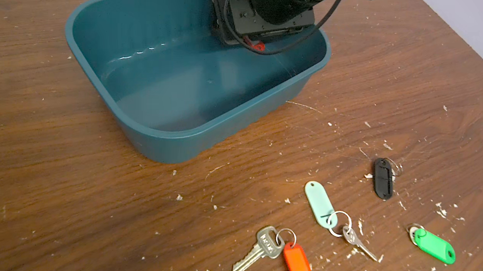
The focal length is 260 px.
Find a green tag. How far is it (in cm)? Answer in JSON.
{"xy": [434, 245], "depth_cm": 28.0}
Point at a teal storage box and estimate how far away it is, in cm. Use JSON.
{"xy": [184, 89], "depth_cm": 29.8}
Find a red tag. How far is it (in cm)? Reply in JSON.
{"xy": [295, 258], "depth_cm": 23.0}
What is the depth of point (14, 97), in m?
0.25
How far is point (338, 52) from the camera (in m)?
0.42
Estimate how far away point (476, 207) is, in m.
0.33
